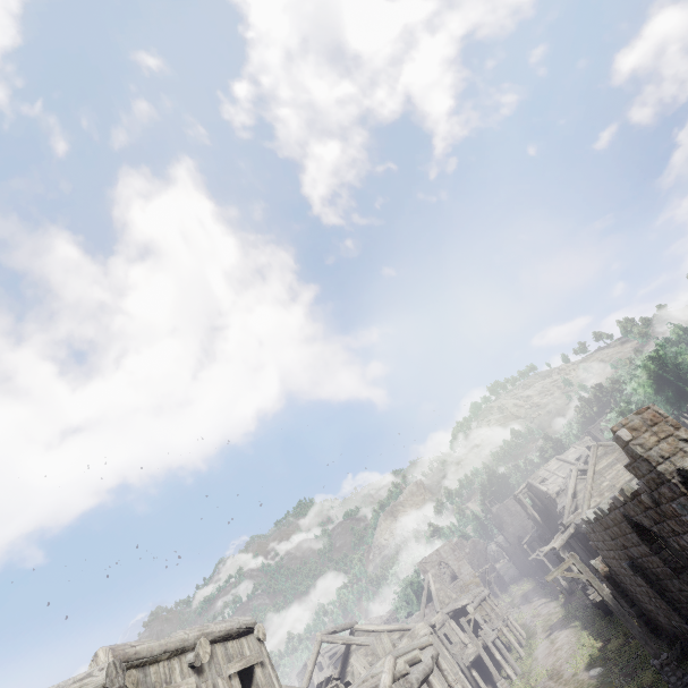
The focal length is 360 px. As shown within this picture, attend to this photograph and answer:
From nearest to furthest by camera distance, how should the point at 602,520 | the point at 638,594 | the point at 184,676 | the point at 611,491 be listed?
the point at 184,676
the point at 602,520
the point at 638,594
the point at 611,491

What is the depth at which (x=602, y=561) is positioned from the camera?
58.6 feet

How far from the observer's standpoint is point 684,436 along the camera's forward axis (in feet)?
28.8

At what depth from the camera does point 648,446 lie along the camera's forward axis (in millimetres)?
8902

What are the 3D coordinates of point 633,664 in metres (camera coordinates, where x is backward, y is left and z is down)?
(-16.06, -13.10, 14.53)

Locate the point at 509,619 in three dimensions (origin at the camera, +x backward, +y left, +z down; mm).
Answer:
(-36845, -17124, 28430)

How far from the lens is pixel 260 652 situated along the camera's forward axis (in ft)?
30.1

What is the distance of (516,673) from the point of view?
26756 mm

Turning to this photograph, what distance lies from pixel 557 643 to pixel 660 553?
20790mm

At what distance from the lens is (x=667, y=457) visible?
8670mm

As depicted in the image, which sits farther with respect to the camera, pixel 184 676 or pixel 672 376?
pixel 672 376

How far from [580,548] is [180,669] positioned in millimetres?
34638

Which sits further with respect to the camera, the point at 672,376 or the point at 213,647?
the point at 672,376

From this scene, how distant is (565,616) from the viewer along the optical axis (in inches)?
1208

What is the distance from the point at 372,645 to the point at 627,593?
13126 millimetres

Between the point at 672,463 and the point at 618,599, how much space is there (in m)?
15.6

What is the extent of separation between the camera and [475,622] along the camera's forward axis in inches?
1408

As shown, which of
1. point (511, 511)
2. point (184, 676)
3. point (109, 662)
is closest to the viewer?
point (109, 662)

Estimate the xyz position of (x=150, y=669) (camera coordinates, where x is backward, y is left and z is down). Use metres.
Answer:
(-6.64, 3.54, 5.96)

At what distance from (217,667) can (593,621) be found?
88.6 ft

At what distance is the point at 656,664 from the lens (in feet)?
39.0

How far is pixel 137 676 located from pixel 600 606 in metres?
30.9

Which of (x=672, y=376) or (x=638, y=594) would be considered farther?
(x=672, y=376)
